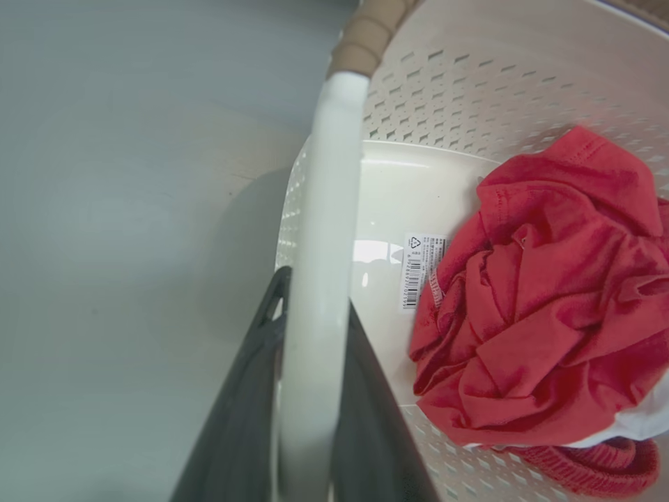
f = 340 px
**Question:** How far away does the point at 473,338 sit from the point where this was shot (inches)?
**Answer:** approx. 8.1in

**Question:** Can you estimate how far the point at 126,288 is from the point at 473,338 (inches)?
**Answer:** approx. 8.2in

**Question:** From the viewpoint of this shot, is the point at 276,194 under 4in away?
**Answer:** no

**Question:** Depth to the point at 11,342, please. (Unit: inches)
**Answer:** approx. 6.6in

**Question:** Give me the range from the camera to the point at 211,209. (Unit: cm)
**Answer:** approx. 20.6cm

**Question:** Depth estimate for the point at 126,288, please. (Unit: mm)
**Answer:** approx. 191mm

